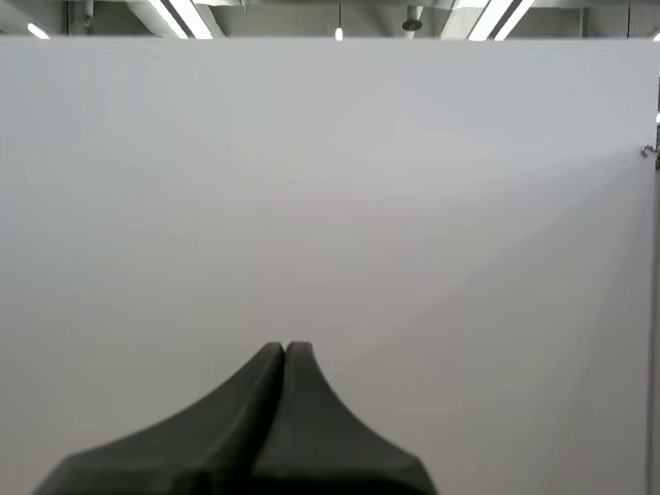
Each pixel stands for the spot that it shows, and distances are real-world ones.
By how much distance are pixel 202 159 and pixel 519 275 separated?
0.489m

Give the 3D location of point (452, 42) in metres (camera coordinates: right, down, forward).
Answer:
(0.172, -0.300, 0.569)

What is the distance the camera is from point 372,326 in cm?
57.9

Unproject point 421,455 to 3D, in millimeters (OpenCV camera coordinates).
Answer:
(129, 297, 579)

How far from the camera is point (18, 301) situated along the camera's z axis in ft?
1.947

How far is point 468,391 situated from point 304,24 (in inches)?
127.27

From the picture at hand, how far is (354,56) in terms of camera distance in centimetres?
57.2

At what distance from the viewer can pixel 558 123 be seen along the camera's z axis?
1.873 feet

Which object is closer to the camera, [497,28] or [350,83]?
[350,83]

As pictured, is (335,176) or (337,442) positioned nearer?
(337,442)

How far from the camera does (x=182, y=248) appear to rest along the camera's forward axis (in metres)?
0.584

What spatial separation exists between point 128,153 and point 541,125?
60.2cm

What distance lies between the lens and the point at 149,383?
59.1 centimetres

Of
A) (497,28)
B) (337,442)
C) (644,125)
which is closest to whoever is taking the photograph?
(337,442)

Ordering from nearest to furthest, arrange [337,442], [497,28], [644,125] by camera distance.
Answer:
[337,442] < [644,125] < [497,28]

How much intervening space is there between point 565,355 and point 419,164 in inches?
13.70

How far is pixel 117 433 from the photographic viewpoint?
596mm

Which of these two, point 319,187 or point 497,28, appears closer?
point 319,187

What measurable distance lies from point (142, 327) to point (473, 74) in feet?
1.991

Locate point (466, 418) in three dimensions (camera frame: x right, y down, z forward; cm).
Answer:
(19.5, 24.2, 57.7)

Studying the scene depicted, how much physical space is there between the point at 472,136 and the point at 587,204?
7.59 inches

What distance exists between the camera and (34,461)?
1.985ft

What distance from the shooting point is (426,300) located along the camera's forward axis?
57.8cm
